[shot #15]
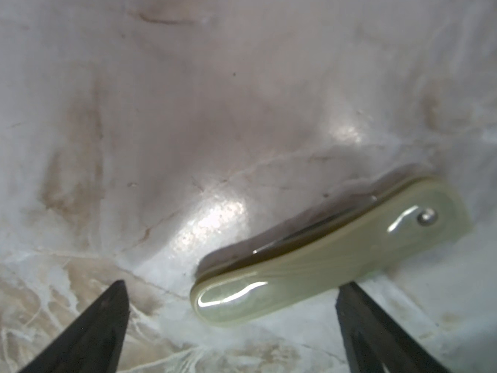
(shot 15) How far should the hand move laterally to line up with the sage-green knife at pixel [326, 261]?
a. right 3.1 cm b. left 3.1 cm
a. right 3.1 cm
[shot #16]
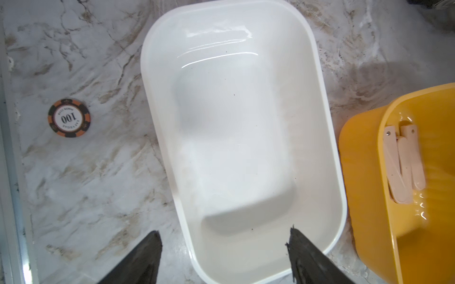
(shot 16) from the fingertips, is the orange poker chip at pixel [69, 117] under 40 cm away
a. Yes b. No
a. Yes
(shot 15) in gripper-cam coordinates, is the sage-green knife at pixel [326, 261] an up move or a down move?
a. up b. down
a. up
